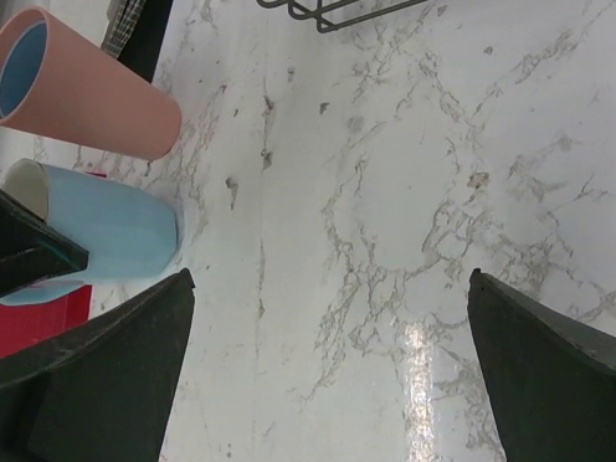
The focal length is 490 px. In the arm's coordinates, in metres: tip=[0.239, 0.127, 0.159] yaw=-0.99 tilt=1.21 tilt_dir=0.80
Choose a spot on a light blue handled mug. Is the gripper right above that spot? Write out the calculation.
Light blue handled mug: pixel (127, 229)
Where the gripper would land: (465, 316)
Gap right in the image ≈ -0.225 m
Gap up in the image ≈ 0.070 m
Image right, in the arm's axes = (cos(yaw), sin(yaw)) = (cos(-0.99), sin(-0.99)) = (0.549, -0.836)
Image up, in the arm's axes = (-sin(yaw), cos(yaw)) = (0.836, 0.549)
Move = gap right × image right + gap up × image up = -0.225 × (0.549, -0.836) + 0.070 × (0.836, 0.549) = (-0.065, 0.227) m
Goal = tip + move = (0.239, 0.127) + (-0.065, 0.227) = (0.174, 0.354) m
Distance to move = √((-0.065)² + 0.227²) = 0.236 m
Lined up (within 0.02 m)? 0.236 ≥ 0.02, so no
